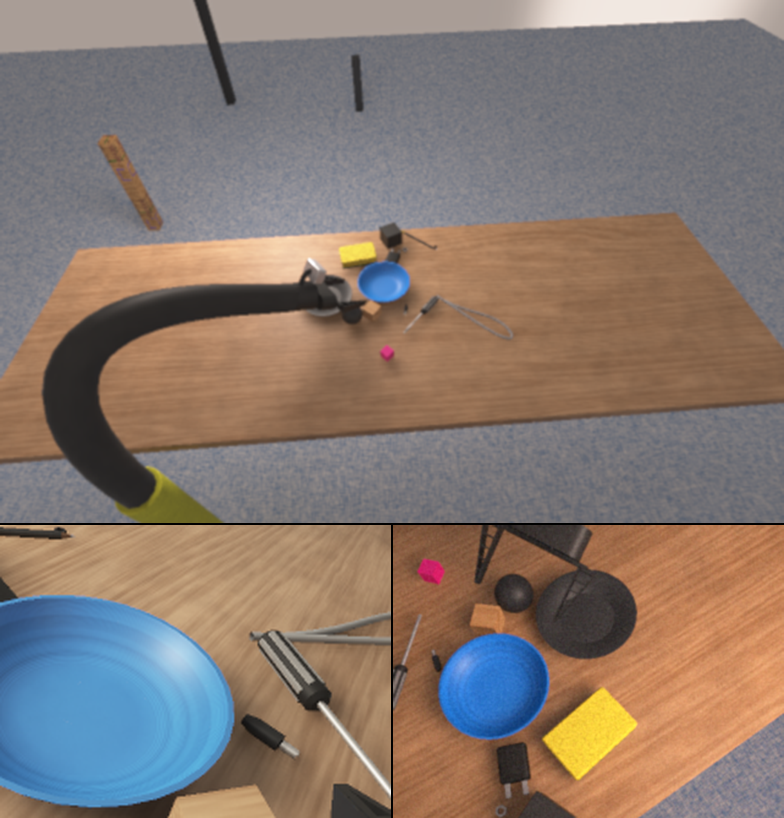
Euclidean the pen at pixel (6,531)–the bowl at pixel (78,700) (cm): 20.3
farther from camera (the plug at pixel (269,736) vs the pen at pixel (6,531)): pen
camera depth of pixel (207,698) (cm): 25.2
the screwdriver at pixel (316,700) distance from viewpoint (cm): 29.1
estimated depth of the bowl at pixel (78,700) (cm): 24.8
